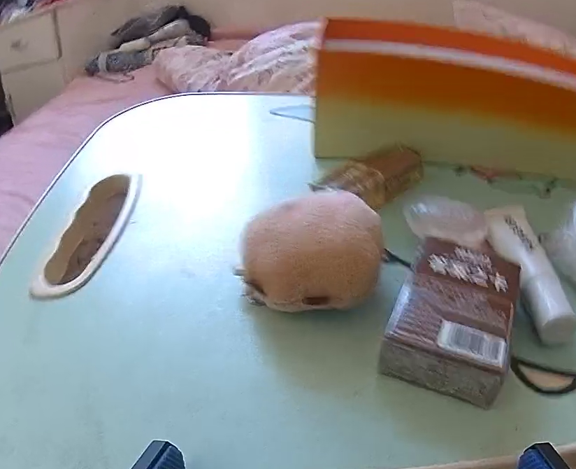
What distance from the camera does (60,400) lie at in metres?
0.13

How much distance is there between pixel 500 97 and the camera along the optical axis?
0.701 ft

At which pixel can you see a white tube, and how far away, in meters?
(534,274), 0.148 meters

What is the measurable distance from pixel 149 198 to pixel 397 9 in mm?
1259

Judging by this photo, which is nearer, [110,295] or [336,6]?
[110,295]

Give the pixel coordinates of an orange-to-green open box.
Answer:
(488, 106)

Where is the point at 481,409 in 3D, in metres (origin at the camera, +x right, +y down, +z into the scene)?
(0.062, 0.055, 0.120)

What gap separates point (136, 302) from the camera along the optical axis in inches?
6.63

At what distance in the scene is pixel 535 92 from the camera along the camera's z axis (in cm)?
20.7

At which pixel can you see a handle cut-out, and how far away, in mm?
(90, 232), 219 mm

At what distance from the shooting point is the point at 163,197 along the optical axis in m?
0.23

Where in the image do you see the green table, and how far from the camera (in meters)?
(69,386), 0.136 meters

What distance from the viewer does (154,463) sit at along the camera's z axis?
9.4 centimetres

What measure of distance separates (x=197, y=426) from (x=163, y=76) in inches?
44.59

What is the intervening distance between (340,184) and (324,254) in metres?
0.07

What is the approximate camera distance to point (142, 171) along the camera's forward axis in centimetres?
26.1

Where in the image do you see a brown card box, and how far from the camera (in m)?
(454, 316), 0.127 m

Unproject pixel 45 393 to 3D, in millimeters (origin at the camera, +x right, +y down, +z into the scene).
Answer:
(-93, 53, 134)

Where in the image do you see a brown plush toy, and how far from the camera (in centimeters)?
(314, 260), 14.2 centimeters

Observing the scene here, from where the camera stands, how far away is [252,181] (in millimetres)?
238

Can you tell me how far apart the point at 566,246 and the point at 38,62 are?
61.83 inches

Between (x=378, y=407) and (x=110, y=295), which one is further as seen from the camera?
(x=110, y=295)

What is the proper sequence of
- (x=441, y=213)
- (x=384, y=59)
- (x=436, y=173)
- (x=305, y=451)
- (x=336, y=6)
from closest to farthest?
(x=305, y=451) < (x=441, y=213) < (x=384, y=59) < (x=436, y=173) < (x=336, y=6)
